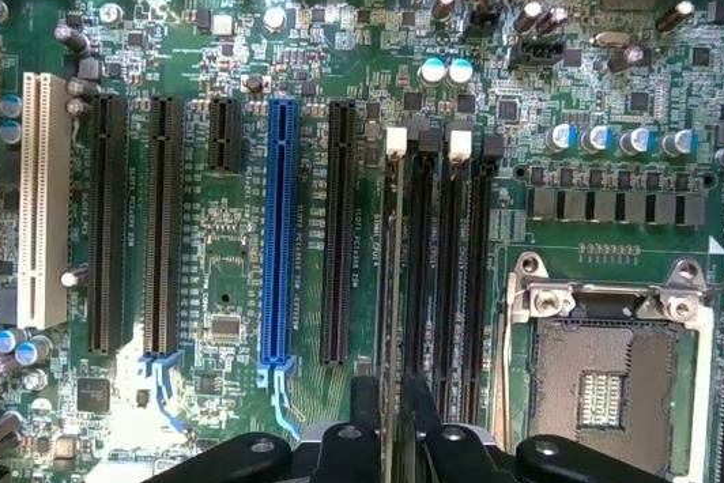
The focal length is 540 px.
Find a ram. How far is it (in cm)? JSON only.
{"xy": [392, 293], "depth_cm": 18.8}
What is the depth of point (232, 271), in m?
0.19
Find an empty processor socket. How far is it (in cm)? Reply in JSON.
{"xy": [602, 376], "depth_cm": 18.8}
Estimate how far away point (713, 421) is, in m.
0.19
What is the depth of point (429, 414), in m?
0.12
